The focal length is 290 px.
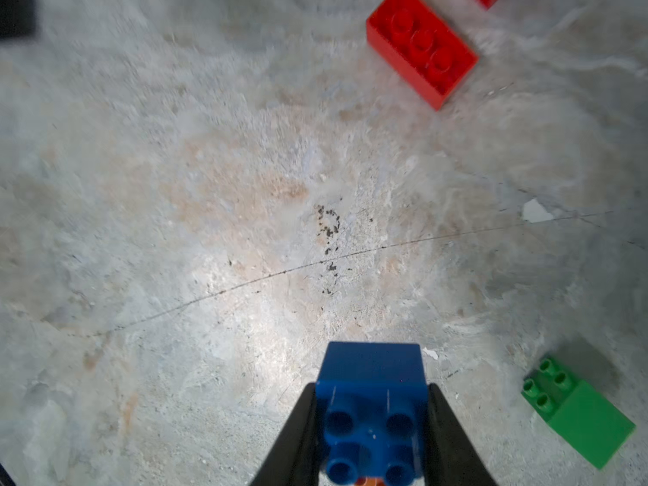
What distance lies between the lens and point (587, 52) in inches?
6.42

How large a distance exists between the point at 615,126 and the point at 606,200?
0.150 feet

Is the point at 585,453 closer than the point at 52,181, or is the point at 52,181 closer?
the point at 585,453

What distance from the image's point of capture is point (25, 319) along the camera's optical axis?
0.776 ft

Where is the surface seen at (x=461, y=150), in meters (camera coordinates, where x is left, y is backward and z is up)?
(-0.091, -0.180, 0.057)

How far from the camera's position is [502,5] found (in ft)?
0.563

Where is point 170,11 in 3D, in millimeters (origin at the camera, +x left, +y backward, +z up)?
(102, -210, 147)

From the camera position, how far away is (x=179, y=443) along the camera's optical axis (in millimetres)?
221

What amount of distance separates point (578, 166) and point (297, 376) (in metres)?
0.228

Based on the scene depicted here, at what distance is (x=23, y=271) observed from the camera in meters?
0.236

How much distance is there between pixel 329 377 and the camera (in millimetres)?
86

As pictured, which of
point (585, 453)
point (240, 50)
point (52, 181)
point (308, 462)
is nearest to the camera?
point (308, 462)

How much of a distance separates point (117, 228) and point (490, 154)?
0.845ft

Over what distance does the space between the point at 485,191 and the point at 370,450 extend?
6.27 inches

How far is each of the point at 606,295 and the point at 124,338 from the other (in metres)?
0.327

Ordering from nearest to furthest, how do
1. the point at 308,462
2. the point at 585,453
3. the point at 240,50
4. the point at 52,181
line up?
the point at 308,462 → the point at 585,453 → the point at 240,50 → the point at 52,181

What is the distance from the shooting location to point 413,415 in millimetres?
77

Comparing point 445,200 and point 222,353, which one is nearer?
point 445,200

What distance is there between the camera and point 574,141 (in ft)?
0.547

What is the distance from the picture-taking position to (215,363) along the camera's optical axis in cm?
21.5

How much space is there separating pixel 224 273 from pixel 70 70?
0.168 meters

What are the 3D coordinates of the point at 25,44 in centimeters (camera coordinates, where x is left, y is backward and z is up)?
(20.2, -22.9, 12.8)

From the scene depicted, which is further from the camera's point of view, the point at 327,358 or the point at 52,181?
the point at 52,181
